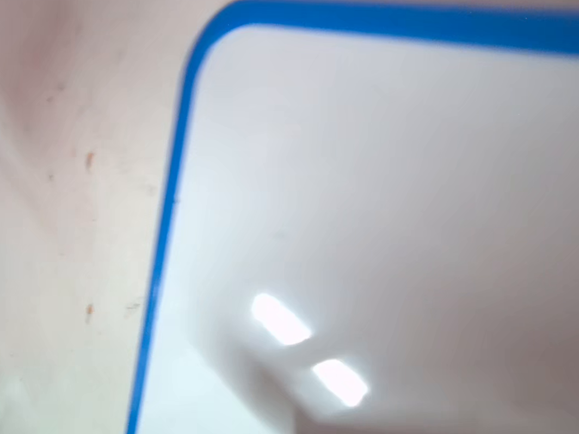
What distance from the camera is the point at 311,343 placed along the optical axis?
9.7cm

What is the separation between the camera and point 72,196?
0.486ft

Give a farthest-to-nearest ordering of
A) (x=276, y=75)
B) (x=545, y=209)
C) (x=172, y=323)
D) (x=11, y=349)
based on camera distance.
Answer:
1. (x=11, y=349)
2. (x=172, y=323)
3. (x=276, y=75)
4. (x=545, y=209)

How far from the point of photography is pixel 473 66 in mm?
76

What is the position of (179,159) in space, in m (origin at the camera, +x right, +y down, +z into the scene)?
(-0.035, -0.017, 0.113)

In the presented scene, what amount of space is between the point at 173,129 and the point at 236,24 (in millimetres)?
34

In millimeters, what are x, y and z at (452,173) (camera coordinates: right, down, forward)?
(30, -7, 78)

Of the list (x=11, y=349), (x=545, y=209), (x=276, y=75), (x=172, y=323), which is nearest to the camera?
(x=545, y=209)

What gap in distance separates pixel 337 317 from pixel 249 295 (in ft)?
0.085

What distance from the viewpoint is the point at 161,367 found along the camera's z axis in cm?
12.8

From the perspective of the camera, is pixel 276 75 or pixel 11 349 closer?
pixel 276 75

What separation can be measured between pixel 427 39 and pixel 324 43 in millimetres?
21

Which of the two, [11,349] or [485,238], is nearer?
[485,238]

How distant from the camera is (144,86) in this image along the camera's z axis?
0.118 m

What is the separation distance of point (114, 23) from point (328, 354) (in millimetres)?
122

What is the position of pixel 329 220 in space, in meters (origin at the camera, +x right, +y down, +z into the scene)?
(0.009, 0.001, 0.091)

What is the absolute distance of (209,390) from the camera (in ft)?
0.385

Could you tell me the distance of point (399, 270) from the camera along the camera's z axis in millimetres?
85

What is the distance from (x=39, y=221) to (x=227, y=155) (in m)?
0.128

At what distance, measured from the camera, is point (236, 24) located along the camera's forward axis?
9.9cm

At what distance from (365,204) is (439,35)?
0.031m

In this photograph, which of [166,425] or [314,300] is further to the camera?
[166,425]

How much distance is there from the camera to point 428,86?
0.079 m
